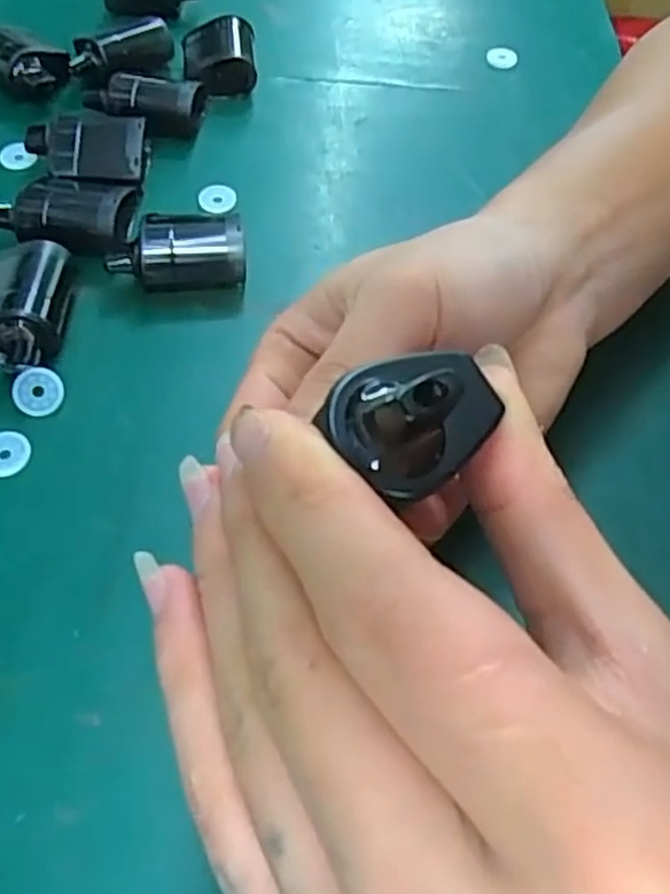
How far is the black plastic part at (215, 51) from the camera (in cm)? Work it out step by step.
Opposite edges: (221, 15), (221, 97)
Physical size ≈ 4.4 cm
Size in the image = 97 - 15 = 82 px
Focal length ≈ 790 px
Depth = focal length * physical size / size in the image = 790 * 4.4 / 82 = 42.4 cm
